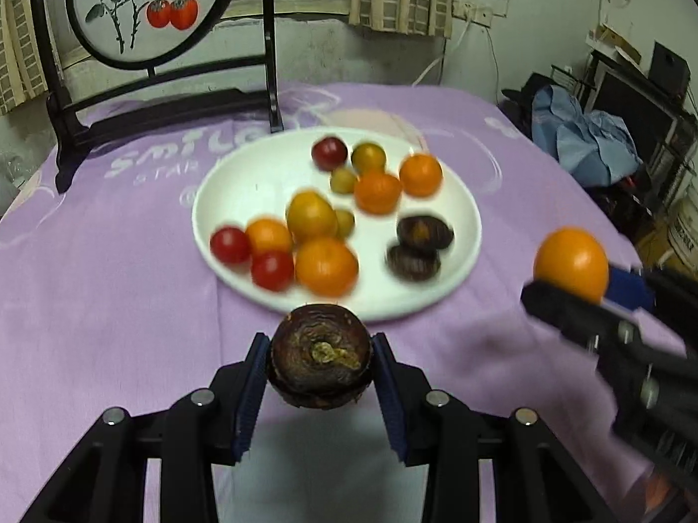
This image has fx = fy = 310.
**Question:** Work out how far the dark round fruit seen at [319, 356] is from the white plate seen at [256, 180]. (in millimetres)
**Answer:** 248 millimetres

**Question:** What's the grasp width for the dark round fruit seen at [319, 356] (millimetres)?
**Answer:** 37 millimetres

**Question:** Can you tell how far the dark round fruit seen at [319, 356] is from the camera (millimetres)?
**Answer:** 105 millimetres

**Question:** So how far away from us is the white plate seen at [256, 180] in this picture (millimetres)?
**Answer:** 312 millimetres

